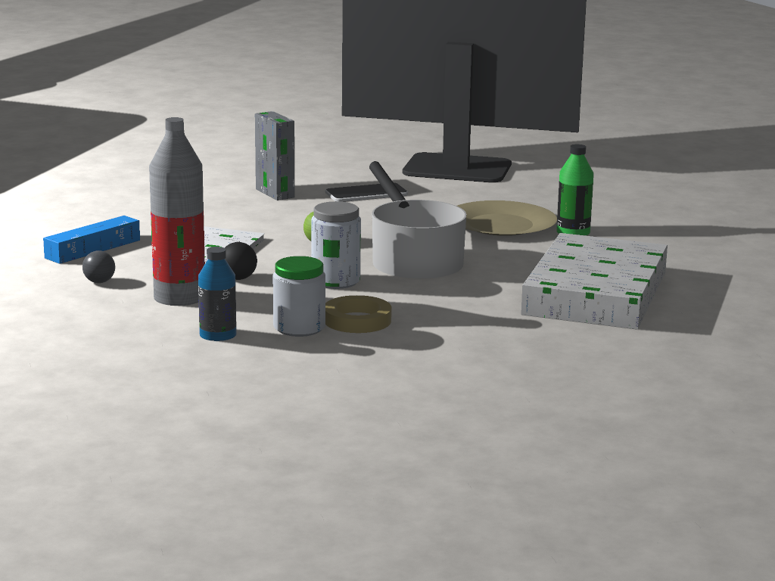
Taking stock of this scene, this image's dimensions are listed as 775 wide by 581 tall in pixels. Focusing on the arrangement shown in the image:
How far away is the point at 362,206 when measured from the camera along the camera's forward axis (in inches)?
130.18

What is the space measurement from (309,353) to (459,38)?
113.4 cm

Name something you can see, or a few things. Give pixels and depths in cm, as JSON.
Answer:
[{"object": "monitor", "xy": [464, 72], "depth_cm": 346.5}]

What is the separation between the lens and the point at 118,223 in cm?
304.5

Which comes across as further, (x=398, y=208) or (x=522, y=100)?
(x=522, y=100)

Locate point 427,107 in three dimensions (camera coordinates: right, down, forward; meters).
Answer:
(0.087, -0.394, 3.536)

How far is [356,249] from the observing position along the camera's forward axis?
2.84 metres

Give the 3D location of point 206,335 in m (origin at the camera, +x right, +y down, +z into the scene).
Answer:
(-0.288, 0.072, 2.614)

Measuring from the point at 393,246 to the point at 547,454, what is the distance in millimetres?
749

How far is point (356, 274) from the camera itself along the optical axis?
285.3 cm

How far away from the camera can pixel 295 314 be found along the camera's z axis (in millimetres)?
2617

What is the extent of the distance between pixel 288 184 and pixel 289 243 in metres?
0.29

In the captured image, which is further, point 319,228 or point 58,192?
point 58,192

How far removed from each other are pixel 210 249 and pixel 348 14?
107.1 cm

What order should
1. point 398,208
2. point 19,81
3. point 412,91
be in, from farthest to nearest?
point 19,81 → point 412,91 → point 398,208

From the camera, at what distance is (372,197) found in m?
3.35

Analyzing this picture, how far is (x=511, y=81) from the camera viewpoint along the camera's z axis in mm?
3476

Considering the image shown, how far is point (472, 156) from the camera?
11.931 ft
